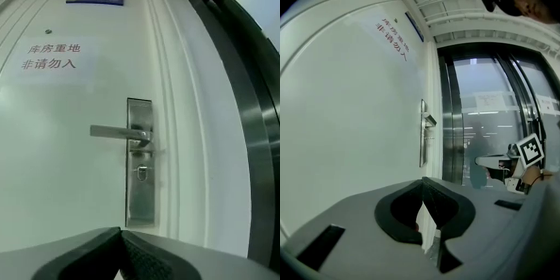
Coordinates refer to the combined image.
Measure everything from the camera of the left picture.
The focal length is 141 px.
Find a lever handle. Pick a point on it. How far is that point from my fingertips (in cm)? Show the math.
Where the fingertips would meet: at (115, 225), depth ≈ 10.7 cm
Lever handle: at (119, 134), depth ≈ 29.1 cm
Forward = object depth − fingertip depth = 29.1 − 10.7 = 18.4 cm
Right of the fingertips ≈ -0.4 cm
Down from the fingertips ≈ -10.5 cm
Total distance = √(forward² + right² + down²) = √(18.4² + (-0.4)² + (-10.5)²) = 21.2 cm
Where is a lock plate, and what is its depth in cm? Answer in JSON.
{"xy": [141, 159], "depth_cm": 34.4}
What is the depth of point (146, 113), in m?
0.374
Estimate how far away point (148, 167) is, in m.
0.343
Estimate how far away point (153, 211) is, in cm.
32.5
